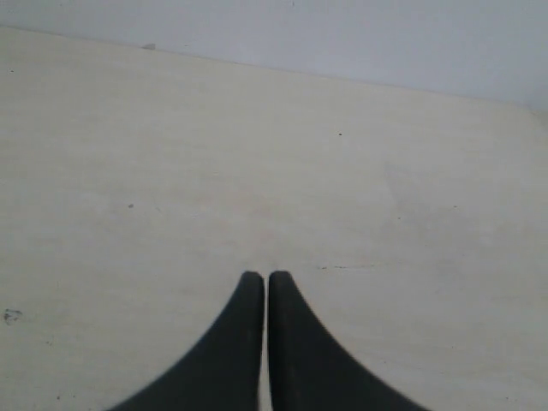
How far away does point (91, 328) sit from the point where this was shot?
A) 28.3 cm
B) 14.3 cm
A
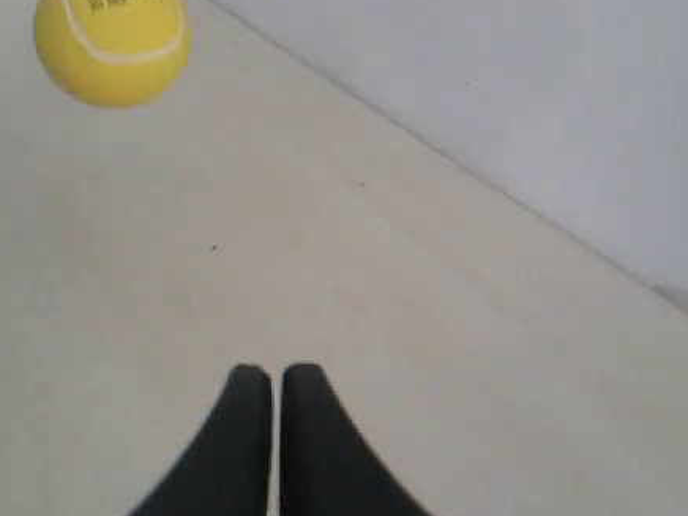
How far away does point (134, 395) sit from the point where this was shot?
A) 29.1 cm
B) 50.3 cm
A
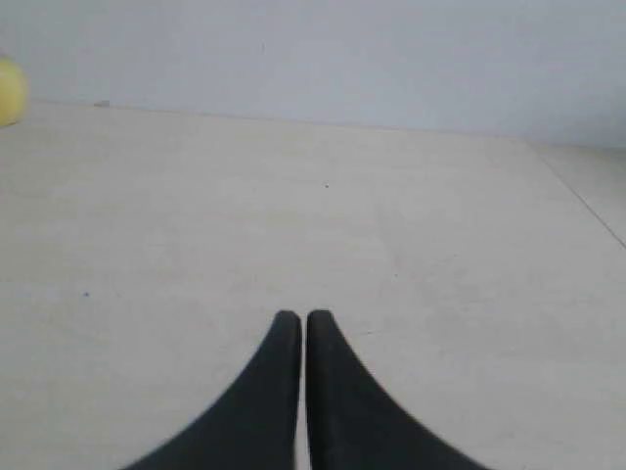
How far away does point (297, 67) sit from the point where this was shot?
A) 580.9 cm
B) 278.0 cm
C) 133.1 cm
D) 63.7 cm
D
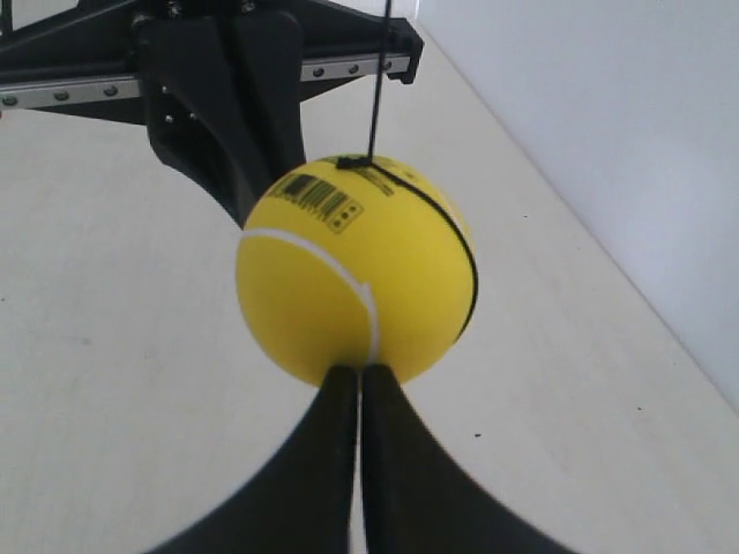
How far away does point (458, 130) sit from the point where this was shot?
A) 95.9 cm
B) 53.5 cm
B
